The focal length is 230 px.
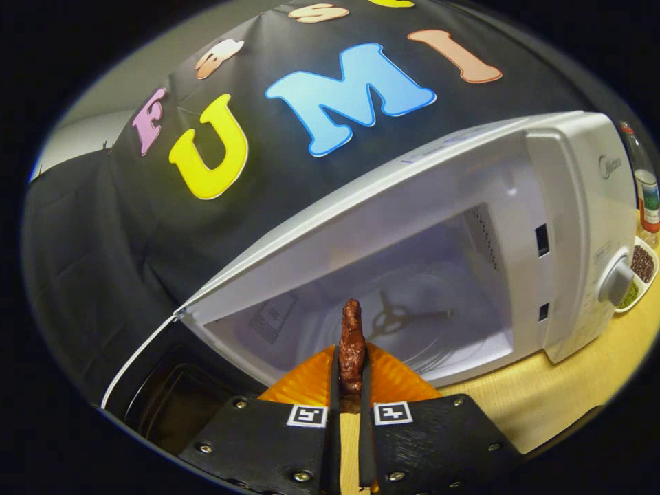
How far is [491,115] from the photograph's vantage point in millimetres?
344

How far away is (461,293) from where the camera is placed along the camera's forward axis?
246 millimetres

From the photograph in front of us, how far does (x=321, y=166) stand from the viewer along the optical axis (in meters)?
0.507

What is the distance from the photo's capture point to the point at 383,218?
0.095 m

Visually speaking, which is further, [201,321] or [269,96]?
[269,96]

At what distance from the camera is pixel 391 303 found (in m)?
0.319

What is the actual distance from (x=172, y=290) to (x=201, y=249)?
0.988 feet

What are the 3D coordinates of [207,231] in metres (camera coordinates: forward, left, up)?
(0.629, 0.382, 0.061)

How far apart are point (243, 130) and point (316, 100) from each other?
21.5 centimetres

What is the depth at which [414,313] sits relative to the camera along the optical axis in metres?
0.272

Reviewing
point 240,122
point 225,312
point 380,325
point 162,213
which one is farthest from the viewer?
point 162,213

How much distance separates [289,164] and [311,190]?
0.095 m

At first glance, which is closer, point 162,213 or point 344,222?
point 344,222

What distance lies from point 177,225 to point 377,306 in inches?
27.57

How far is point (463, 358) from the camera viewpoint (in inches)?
6.49

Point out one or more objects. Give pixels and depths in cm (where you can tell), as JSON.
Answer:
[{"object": "small white dish", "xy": [639, 271]}, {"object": "orange plate", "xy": [399, 383], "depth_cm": 8.0}, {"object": "bottle", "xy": [644, 190]}, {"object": "microwave", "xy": [454, 275], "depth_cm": 28.3}, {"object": "wooden table", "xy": [564, 399]}, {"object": "round glass tray", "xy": [447, 322]}]

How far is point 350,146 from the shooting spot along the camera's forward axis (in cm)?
47.4

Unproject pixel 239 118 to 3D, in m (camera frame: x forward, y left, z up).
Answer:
(0.487, 0.258, 0.407)
